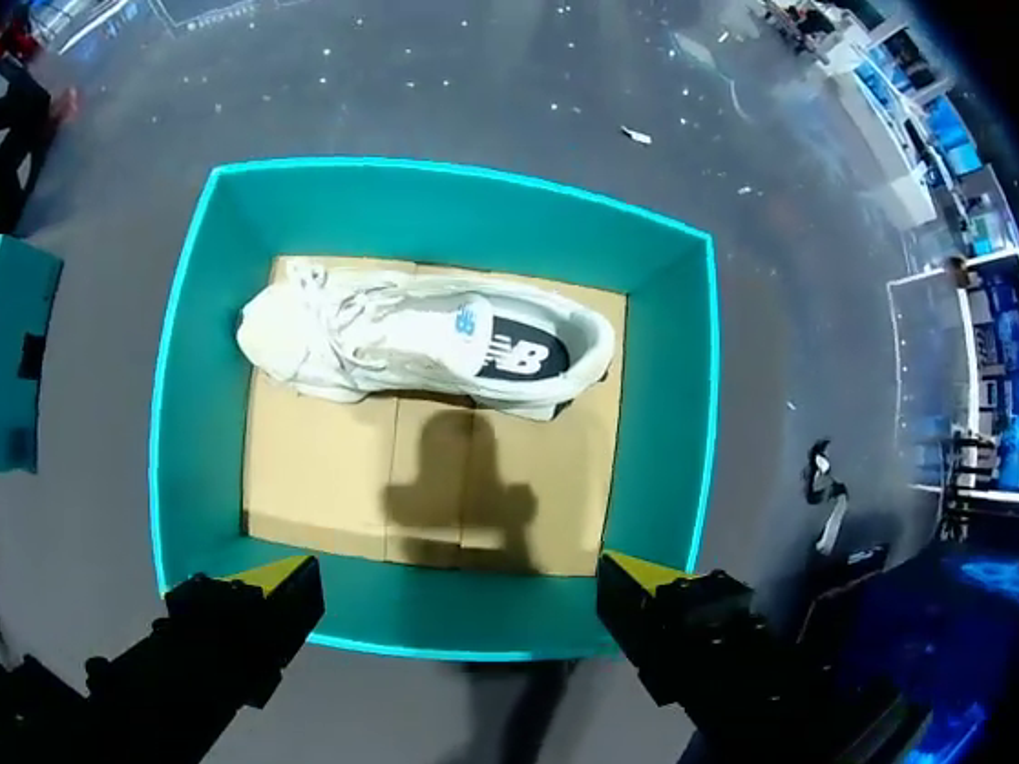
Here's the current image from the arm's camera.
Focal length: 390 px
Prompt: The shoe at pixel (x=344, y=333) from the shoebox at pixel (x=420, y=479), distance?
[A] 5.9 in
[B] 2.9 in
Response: A

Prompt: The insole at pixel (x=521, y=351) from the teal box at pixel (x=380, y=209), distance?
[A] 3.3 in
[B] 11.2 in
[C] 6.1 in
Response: C

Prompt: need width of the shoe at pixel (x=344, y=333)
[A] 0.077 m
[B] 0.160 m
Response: A

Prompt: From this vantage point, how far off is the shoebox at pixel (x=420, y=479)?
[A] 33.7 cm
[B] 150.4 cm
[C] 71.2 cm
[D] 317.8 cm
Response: A

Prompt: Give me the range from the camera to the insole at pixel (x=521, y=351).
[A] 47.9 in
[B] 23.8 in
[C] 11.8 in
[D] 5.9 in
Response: C

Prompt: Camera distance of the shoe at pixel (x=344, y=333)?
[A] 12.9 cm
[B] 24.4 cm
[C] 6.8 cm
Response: B

